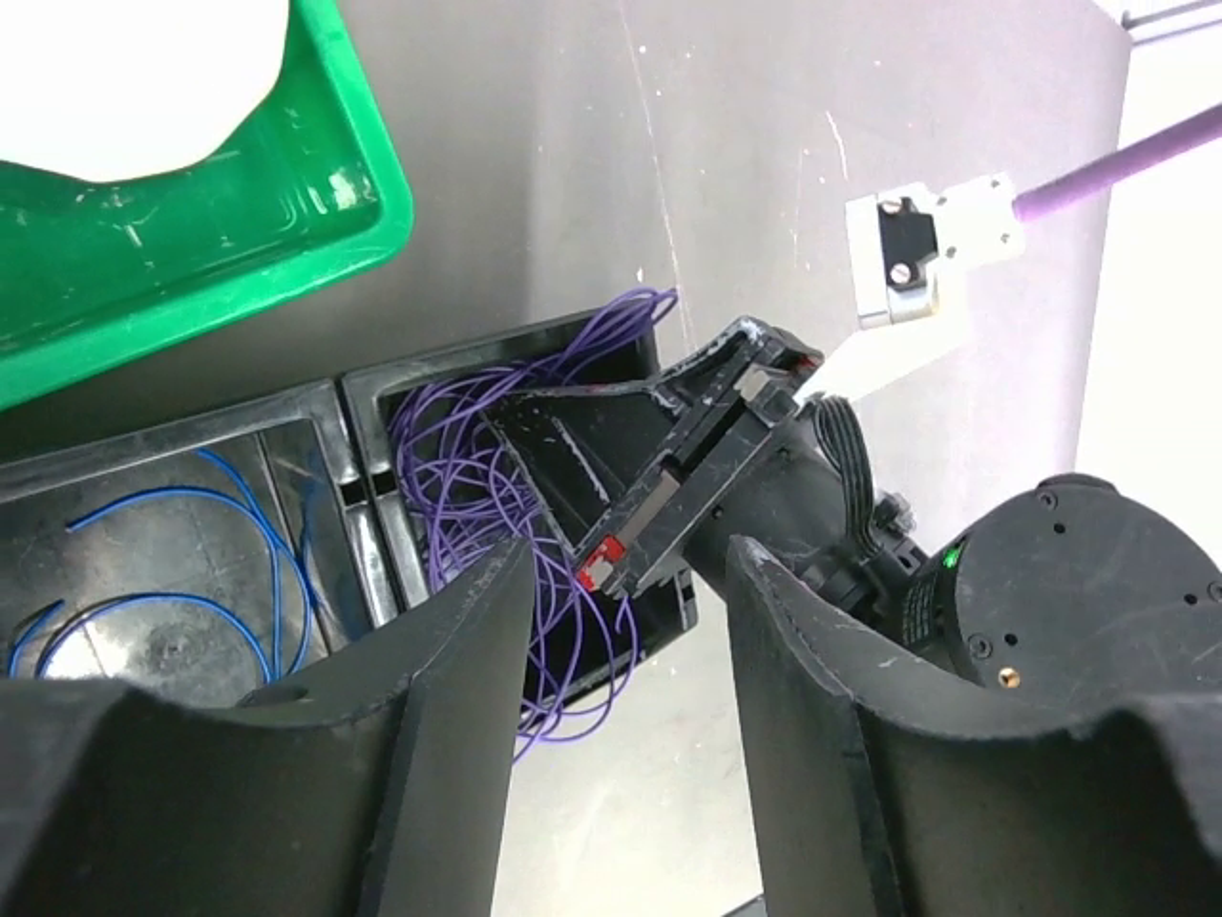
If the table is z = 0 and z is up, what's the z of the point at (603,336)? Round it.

Its height is 3 inches.

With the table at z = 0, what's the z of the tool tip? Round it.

The tips are 7 inches up.

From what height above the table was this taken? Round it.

The camera is at 12 inches.

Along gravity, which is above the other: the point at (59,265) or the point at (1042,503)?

It's the point at (1042,503).

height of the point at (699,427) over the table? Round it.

Its height is 5 inches.

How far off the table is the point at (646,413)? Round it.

Its height is 4 inches.

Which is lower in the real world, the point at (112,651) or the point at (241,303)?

The point at (112,651) is lower.

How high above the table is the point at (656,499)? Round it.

It's 5 inches up.

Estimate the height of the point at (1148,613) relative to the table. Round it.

Its height is 10 inches.

